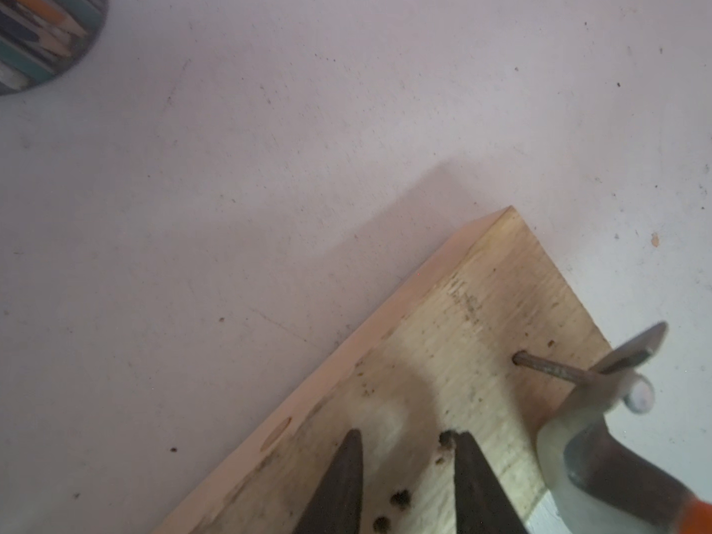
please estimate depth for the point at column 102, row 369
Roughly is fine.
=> 135 mm
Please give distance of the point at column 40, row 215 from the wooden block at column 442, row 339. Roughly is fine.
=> 149 mm
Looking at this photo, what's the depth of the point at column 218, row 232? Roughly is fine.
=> 142 mm
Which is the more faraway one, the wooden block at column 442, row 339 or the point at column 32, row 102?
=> the point at column 32, row 102
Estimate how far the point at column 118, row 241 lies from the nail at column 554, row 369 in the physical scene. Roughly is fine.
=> 160 mm
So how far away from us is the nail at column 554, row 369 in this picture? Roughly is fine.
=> 99 mm
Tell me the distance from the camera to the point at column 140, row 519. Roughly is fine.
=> 132 mm
